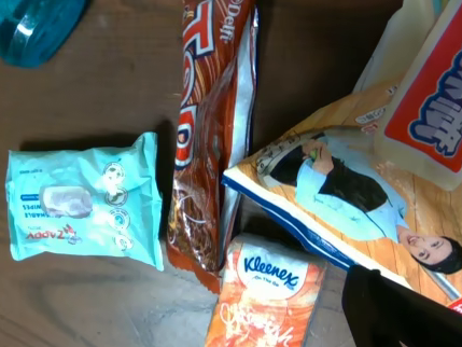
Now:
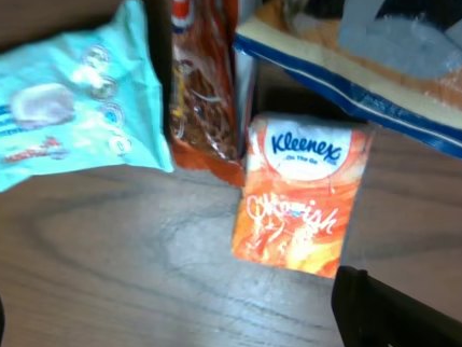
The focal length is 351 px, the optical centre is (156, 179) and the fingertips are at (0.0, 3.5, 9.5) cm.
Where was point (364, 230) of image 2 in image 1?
[322, 345]
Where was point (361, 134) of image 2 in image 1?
[315, 267]
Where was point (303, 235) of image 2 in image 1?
[263, 344]
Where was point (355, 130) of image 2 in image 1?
[311, 264]
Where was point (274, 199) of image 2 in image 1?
[242, 310]
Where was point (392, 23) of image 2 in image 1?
[330, 198]
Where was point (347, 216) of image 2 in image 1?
[302, 334]
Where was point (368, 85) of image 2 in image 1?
[320, 233]
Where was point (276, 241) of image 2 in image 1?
[241, 345]
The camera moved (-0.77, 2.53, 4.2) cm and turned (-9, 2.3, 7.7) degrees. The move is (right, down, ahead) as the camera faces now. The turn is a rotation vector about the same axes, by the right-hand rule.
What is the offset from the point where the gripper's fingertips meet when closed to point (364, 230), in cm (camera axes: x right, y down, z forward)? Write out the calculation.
In image 1: (322, 345)
Lens distortion: small
Corrected for the turn = (322, 345) rotated by (9, -2.3, -7.7) degrees = (312, 259)
Parallax in x = 312 - 364 = -52 px
Pixels from centre = 312 - 156 = 156 px
Depth = (focal length * move right - pixels from centre * move ahead) / parallax = (351 * (-0.77) - 156 * 4.2) / (-52) = (-270.27 - 655.2) / (-52) = -925.47 / (-52) = 17.8 cm
Right of the camera: about 10.7 cm
Down from the camera: about 2.6 cm
Offset = (right, down, depth) - fingertips = (10.7, 2.6, 17.8) - (0.0, 3.5, 9.5) = (10.7, -0.9, 8.3) cm
Between the fingers? no
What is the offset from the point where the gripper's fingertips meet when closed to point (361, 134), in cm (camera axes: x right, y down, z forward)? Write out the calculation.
In image 1: (315, 267)
Lens distortion: small
Corrected for the turn = (315, 267) rotated by (9, -2.3, -7.7) degrees = (301, 189)
Parallax in x = 301 - 361 = -60 px
Pixels from centre = 301 - 156 = 145 px
Depth = (focal length * move right - pixels from centre * move ahead) / parallax = (351 * (-0.77) - 145 * 4.2) / (-60) = (-270.27 - 609) / (-60) = -879.27 / (-60) = 14.7 cm
Right of the camera = (x - centre x) * depth / focal length = (361 - 156) * 14.7 / 351 = 8.6 cm
Down from the camera = (y - centre y) * depth / focal length = (134 - 179) * 14.7 / 351 = -1.9 cm
Offset = (right, down, depth) - fingertips = (8.6, -1.9, 14.7) - (0.0, 3.5, 9.5) = (8.6, -5.4, 5.2) cm
Between the fingers? no
